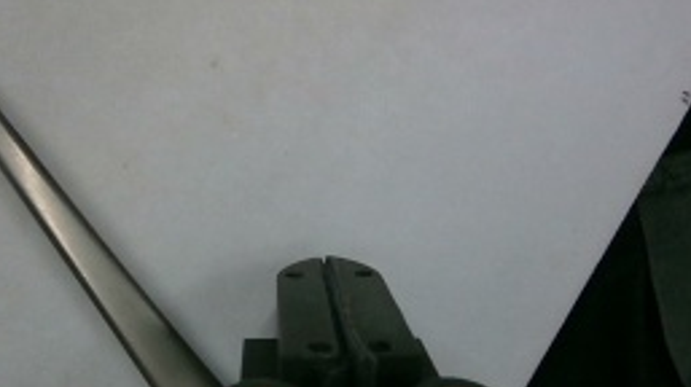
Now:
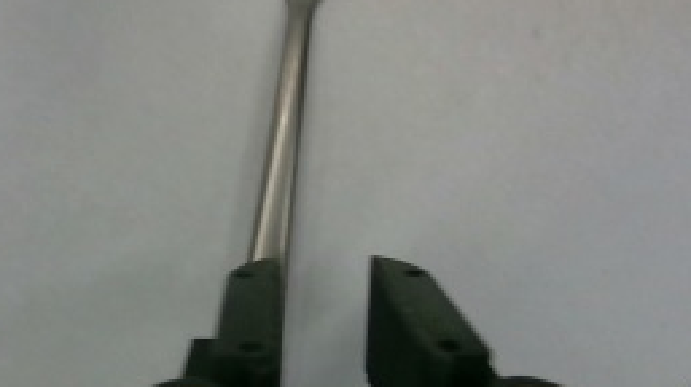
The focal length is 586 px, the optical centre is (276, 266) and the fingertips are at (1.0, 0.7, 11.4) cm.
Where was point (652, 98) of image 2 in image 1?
[373, 122]
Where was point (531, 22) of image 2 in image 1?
[207, 53]
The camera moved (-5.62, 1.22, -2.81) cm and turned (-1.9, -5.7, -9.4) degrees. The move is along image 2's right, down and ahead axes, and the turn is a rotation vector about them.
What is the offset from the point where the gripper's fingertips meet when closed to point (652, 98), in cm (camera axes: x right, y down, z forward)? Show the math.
In image 1: (373, 122)
Lens distortion: small
Corrected for the turn = (373, 122) rotated by (1.9, 5.7, 9.4) degrees = (460, 121)
Shift in x = 460 - 652 = -192 px
Pixels from centre = 460 - 276 = 184 px
Depth = (focal length * move right - pixels from centre * move ahead) / shift = (586 * (-5.62) - 184 * (-2.81)) / (-192) = (-3293.32 - (-517.04)) / (-192) = -2776.28 / (-192) = 14.5 cm
Right of the camera = (x - centre x) * depth / focal length = (652 - 276) * 14.5 / 586 = 9.3 cm
Down from the camera = (y - centre y) * depth / focal length = (98 - 266) * 14.5 / 586 = -4.2 cm
From the fingertips = (right, down, depth) - fingertips = (9.3, -4.2, 14.5) - (1.0, 0.7, 11.4) = (8.3, -4.9, 3.1) cm
Is that point where the fingertips would close? no
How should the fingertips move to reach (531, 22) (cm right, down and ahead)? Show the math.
In image 1: (207, 53)
Lens distortion: small
Corrected for the turn = (207, 53) rotated by (1.9, 5.7, 9.4) degrees = (302, 28)
Shift in x = 302 - 531 = -229 px
Pixels from centre = 302 - 276 = 26 px
Depth = (focal length * move right - pixels from centre * move ahead) / shift = (586 * (-5.62) - 26 * (-2.81)) / (-229) = (-3293.32 - (-73.06)) / (-229) = -3220.26 / (-229) = 14.1 cm
Right of the camera = (x - centre x) * depth / focal length = (531 - 276) * 14.1 / 586 = 6.1 cm
Down from the camera = (y - centre y) * depth / focal length = (22 - 266) * 14.1 / 586 = -5.9 cm
From the fingertips = (right, down, depth) - fingertips = (6.1, -5.9, 14.1) - (1.0, 0.7, 11.4) = (5.1, -6.6, 2.7) cm
Is that point where the fingertips would close? no
